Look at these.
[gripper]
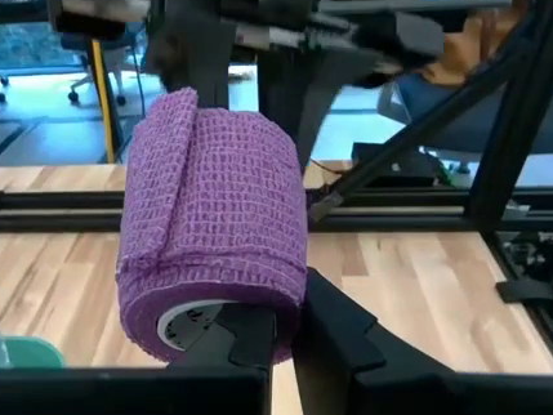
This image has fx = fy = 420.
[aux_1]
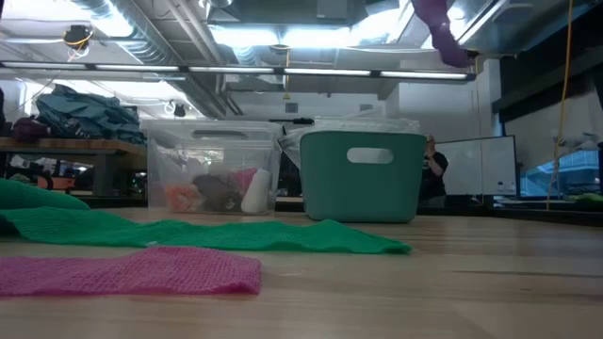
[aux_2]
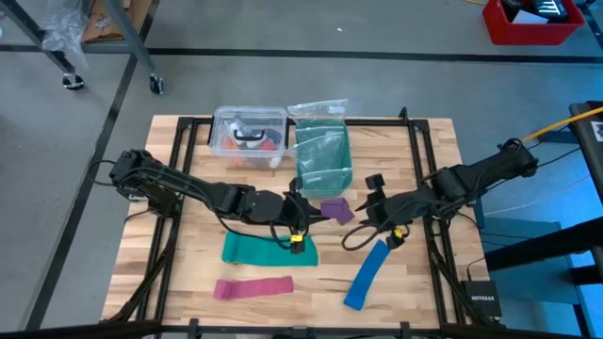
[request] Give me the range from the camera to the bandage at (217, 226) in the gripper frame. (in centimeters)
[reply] 8.5
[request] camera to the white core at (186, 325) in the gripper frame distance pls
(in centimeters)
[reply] 9.0
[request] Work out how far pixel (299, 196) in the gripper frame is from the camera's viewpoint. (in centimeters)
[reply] 10.5
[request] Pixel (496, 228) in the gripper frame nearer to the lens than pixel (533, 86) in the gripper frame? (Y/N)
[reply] N.
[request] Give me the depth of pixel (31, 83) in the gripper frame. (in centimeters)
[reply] 312.9
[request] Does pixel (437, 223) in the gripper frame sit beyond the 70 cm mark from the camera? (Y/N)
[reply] N.
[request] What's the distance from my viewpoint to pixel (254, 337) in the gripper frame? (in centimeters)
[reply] 6.8
